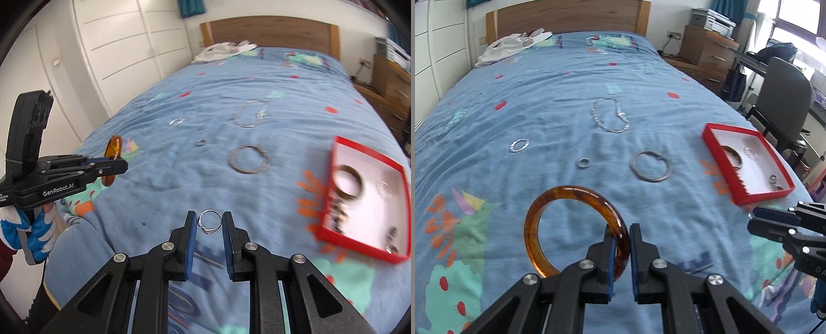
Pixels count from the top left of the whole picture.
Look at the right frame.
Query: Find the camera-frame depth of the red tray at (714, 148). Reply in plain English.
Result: About 0.357 meters from the camera.
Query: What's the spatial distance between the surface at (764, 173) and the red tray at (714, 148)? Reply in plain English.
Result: Around 0.165 meters.
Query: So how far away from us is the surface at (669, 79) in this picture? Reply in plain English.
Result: I'd say 0.712 meters.
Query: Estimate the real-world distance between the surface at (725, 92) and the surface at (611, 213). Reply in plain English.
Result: Around 1.920 meters, point to point.
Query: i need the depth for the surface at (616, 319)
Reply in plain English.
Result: Estimated at 0.152 meters.
